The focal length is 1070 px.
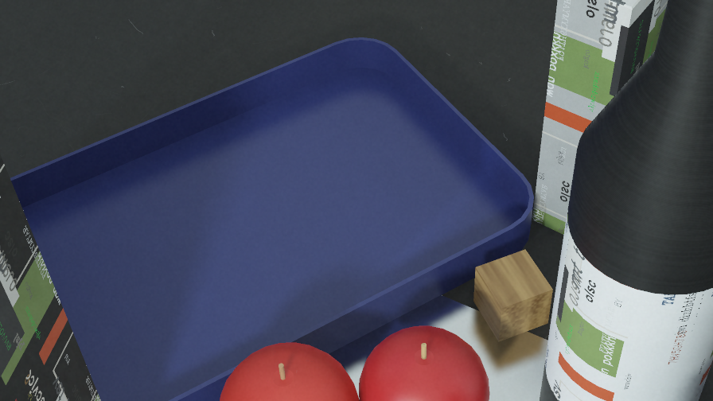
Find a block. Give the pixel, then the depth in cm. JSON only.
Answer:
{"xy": [512, 295], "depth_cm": 57.7}

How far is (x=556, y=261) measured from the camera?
63.1 cm

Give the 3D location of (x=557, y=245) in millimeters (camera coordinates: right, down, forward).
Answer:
(120, 27, 640)

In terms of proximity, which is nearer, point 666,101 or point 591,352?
point 666,101

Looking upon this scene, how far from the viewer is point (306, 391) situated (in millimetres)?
504

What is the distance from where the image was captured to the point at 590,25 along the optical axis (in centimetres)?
52.9

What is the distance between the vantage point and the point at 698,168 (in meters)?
0.388

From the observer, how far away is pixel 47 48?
78.7cm

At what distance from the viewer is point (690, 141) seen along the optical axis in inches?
15.11

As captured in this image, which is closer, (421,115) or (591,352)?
(591,352)

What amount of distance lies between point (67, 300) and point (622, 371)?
32.4cm

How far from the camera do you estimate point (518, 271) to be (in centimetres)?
58.8

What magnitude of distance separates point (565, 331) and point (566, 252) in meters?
0.045

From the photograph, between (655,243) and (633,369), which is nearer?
(655,243)

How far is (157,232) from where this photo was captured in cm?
65.6

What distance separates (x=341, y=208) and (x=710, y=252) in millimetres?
294

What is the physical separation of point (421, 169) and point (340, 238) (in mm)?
75

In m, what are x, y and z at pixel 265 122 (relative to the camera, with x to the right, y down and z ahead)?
(-0.061, -0.052, 0.718)
